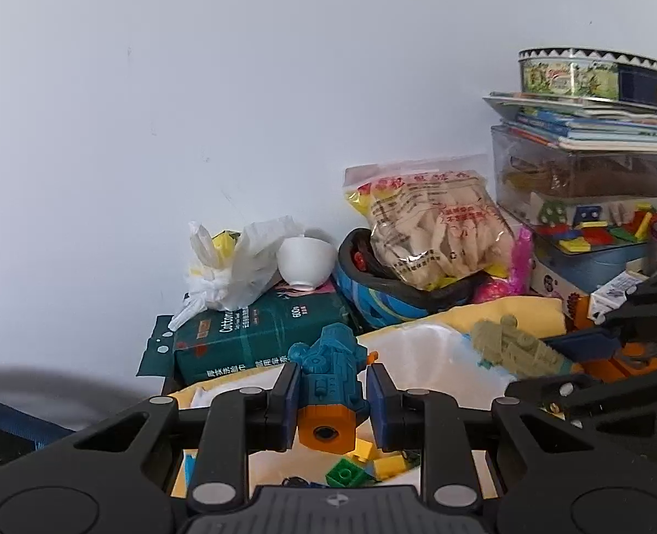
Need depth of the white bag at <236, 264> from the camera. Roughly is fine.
About 57 centimetres
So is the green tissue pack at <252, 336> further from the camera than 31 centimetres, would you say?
Yes
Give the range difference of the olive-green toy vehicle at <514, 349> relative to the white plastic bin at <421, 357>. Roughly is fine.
About -24 centimetres
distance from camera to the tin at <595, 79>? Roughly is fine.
About 40 centimetres
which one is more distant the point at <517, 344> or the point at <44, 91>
The point at <44, 91>
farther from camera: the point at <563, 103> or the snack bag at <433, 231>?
The snack bag at <433, 231>
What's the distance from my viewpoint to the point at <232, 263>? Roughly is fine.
About 56 centimetres
